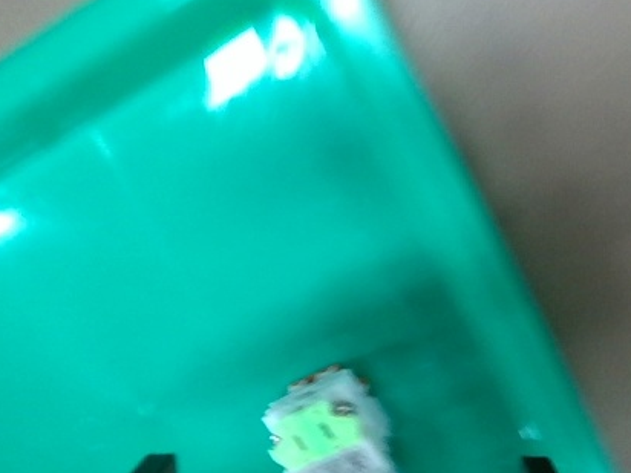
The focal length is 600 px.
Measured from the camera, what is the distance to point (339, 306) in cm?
23.2

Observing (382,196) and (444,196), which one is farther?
(382,196)

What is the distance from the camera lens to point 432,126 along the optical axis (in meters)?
0.179

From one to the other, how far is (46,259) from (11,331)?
1.50 inches

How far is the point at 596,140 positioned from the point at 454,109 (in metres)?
0.051

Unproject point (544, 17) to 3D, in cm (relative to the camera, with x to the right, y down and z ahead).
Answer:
(7.6, -7.3, 18.9)

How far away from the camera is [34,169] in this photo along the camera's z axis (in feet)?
0.774

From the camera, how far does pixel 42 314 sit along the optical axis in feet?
0.836

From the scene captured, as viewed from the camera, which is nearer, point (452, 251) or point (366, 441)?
point (452, 251)

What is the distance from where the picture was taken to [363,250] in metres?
0.223

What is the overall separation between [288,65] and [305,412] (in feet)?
0.406

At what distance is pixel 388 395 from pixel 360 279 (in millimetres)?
52

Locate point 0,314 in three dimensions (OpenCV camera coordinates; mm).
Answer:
(-128, 32, 258)

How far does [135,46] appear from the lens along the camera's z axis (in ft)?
0.642

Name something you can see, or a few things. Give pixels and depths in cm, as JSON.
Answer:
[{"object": "green-block button", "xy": [333, 449], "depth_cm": 21.6}]

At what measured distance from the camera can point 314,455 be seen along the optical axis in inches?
8.57

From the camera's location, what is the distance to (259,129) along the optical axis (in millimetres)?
216

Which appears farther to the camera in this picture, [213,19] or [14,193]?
[14,193]
